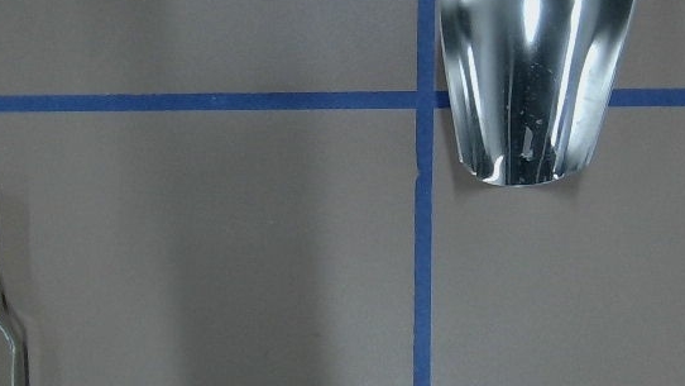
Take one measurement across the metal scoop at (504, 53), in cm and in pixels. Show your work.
Physical size: about 9.2 cm
Opposite edges: (441, 53), (622, 53)
Size in pixels = 622 - 441 = 181 px
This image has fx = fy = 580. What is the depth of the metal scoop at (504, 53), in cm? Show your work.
Depth = focal length * physical size / size in pixels = 580 * 9.2 / 181 = 29.5 cm
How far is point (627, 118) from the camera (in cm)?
32.9
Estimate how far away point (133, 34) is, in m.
0.345
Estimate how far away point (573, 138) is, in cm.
31.0
